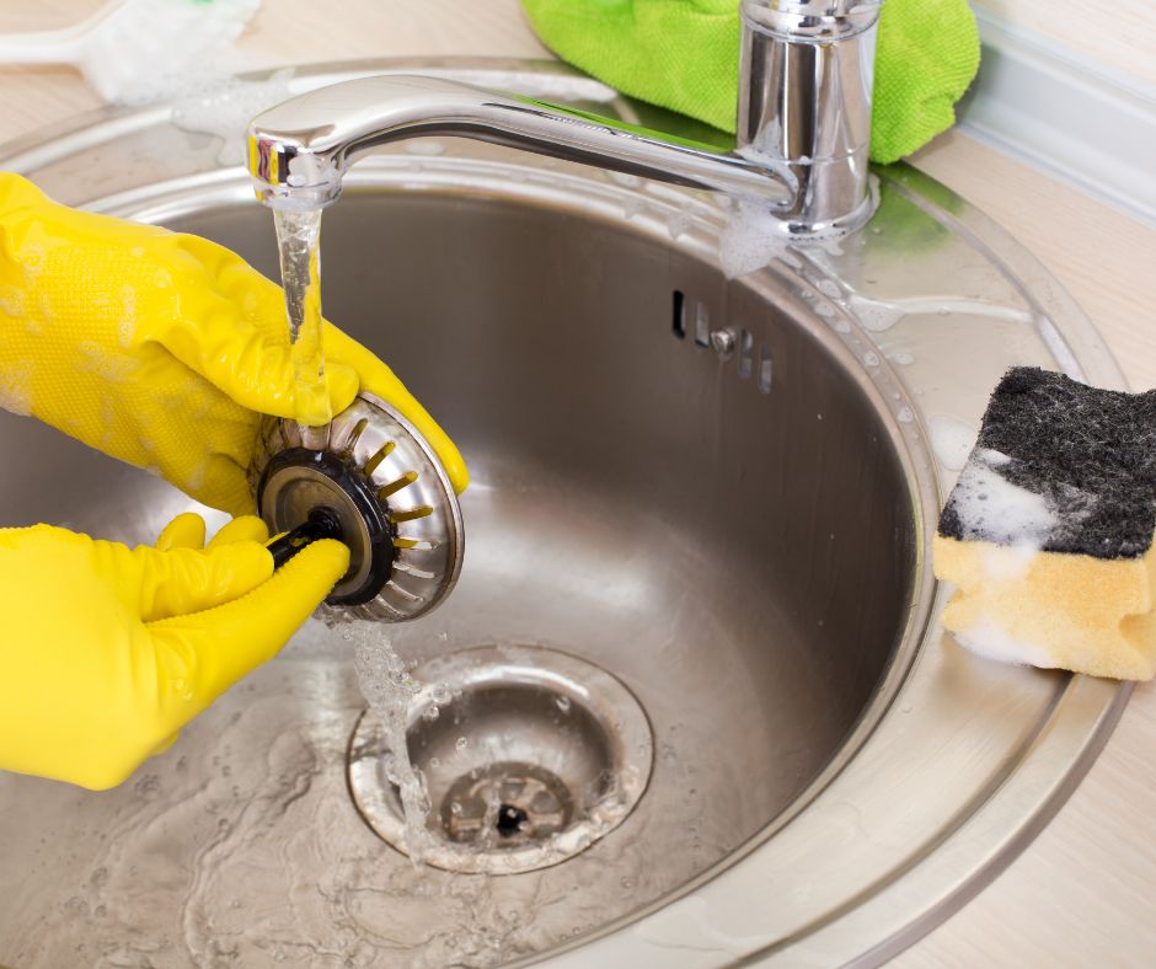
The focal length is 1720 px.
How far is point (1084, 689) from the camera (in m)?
0.467
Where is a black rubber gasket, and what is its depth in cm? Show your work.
Location: (358, 503)
Edge pixels: (300, 448), (389, 579)
Size in pixels = √((389 − 300)² + (579 − 448)²) = 158 px
Physical size ≈ 5.0 cm
Distance from the camera = focal length × physical size ÷ size in pixels = 1720 × 5.0 ÷ 158 = 54.4 cm
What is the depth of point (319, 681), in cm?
69.2
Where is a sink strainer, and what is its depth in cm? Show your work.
Location: (509, 759)
Edge pixels: (349, 786), (649, 737)
Size in pixels = √((649 − 349)² + (786 − 737)²) = 304 px
Physical size ≈ 12.0 cm
Distance from the camera = focal length × physical size ÷ size in pixels = 1720 × 12.0 ÷ 304 = 67.9 cm
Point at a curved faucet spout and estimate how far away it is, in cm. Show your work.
Location: (459, 108)
Edge pixels: (249, 127), (795, 178)
Size in pixels = √((795 − 249)² + (178 − 127)²) = 548 px
Physical size ≈ 15.7 cm
Distance from the camera = focal length × physical size ÷ size in pixels = 1720 × 15.7 ÷ 548 = 49.3 cm
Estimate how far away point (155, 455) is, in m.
0.594
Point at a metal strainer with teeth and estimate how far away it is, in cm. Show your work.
Location: (364, 507)
Edge pixels: (281, 418), (443, 598)
Size in pixels = √((443 − 281)² + (598 − 418)²) = 242 px
Physical size ≈ 7.7 cm
Distance from the camera = focal length × physical size ÷ size in pixels = 1720 × 7.7 ÷ 242 = 54.7 cm
